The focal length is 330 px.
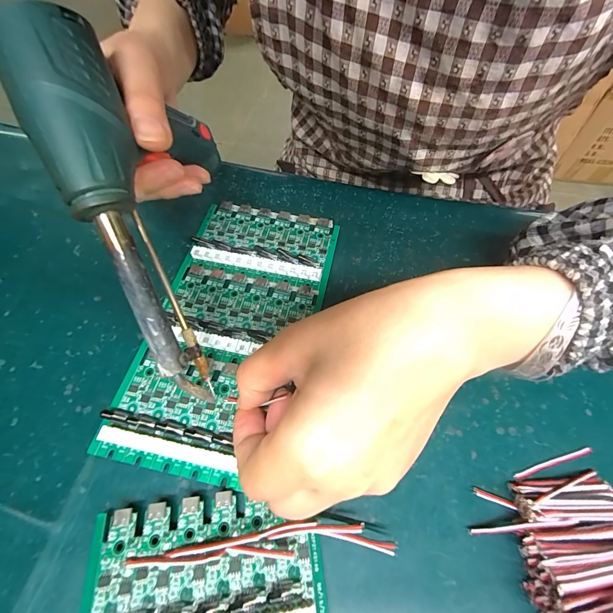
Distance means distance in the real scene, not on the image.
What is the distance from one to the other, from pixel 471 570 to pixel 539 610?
0.029 meters

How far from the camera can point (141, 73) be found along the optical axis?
169mm

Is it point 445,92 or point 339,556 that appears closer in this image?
point 339,556

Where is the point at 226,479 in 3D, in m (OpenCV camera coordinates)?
(-0.042, 0.091, 0.178)

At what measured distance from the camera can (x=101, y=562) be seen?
159 millimetres

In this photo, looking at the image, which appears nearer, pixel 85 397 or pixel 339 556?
pixel 339 556

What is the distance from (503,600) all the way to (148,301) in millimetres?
218

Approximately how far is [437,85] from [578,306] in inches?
5.81

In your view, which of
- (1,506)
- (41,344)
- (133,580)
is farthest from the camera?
(41,344)

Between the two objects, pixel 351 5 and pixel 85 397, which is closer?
pixel 351 5

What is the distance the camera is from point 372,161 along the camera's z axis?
0.267 meters

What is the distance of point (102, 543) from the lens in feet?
0.535

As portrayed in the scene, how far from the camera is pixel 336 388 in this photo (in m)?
0.124

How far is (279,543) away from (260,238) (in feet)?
0.620

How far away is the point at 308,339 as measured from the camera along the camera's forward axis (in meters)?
0.145

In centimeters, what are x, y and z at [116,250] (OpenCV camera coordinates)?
(-8.9, -2.7, 15.6)

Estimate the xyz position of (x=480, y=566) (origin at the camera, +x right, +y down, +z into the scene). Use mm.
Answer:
(84, 125, 160)

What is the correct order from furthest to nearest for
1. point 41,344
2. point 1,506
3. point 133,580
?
1. point 41,344
2. point 1,506
3. point 133,580

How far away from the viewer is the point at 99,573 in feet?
0.516

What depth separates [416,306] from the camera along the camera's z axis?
0.131 metres

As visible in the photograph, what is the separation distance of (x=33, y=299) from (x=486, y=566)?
316 millimetres

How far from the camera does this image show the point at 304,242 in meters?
0.250

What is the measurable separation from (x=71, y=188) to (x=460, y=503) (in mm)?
239
